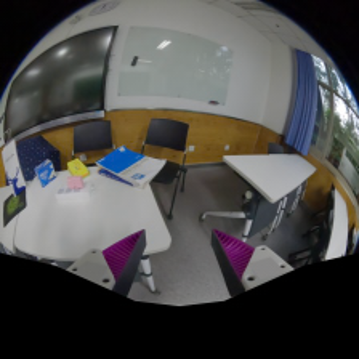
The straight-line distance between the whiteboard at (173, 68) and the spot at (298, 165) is 6.6 ft.
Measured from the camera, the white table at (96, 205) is 1.5 ft away.
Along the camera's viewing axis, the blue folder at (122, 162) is 2.2 ft out.
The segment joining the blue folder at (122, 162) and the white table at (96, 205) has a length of 0.9 ft.
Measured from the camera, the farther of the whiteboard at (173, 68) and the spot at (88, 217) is the whiteboard at (173, 68).
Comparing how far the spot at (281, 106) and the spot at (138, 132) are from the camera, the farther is the spot at (281, 106).
